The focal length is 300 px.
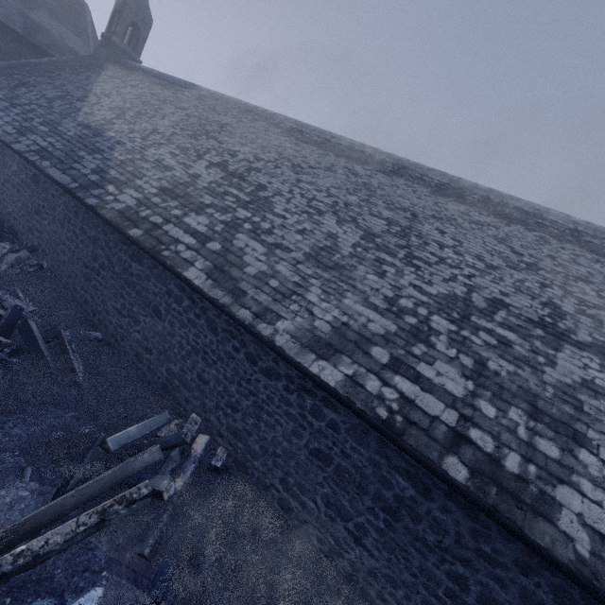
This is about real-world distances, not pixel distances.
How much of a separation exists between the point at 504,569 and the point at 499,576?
12 centimetres

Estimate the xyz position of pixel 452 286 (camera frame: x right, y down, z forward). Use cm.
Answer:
(334, -35, 674)

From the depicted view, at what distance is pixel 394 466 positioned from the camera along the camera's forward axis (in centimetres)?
459

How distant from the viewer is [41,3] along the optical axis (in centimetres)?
1823

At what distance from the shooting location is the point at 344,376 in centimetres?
501

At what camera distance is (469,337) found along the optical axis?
575 cm

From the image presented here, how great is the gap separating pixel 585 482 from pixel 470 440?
151cm

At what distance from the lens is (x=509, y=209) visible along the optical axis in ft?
30.8

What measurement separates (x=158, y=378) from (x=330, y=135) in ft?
36.1

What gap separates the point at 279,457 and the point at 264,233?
199 inches

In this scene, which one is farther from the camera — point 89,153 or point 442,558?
point 89,153

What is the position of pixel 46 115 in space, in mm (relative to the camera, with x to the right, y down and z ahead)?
(-9998, -7300, 11828)

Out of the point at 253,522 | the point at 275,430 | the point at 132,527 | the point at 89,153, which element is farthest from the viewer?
the point at 89,153

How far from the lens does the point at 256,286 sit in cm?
629

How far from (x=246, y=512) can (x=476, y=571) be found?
3.37 metres

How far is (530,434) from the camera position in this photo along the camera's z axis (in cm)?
455

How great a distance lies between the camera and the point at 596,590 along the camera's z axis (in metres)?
3.43

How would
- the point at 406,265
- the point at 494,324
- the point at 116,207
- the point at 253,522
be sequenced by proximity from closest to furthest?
the point at 253,522 → the point at 494,324 → the point at 406,265 → the point at 116,207

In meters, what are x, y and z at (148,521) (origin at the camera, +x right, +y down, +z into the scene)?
(-2.14, 3.05, 4.22)

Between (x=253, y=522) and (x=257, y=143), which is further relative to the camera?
(x=257, y=143)

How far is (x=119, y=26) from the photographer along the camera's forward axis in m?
17.7

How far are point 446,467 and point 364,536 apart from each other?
1807mm
